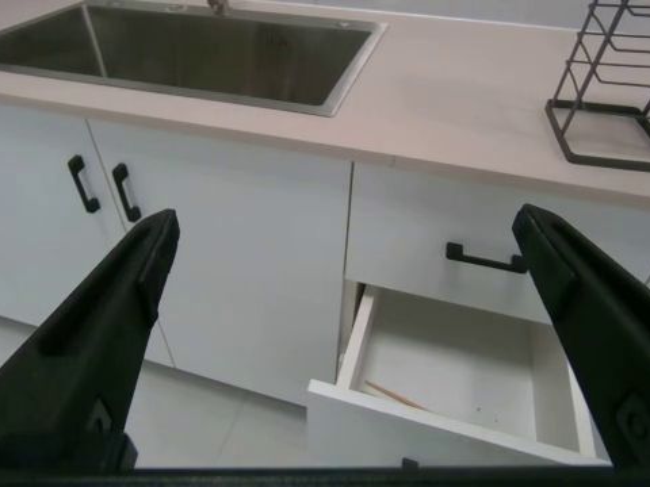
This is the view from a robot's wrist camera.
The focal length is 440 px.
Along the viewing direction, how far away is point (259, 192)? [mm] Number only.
612
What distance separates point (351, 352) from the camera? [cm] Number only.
63.1
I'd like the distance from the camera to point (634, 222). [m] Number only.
0.500
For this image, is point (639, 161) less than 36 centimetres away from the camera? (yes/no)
No.
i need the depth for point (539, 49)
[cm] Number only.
80.5
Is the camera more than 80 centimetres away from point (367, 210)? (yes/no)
No.
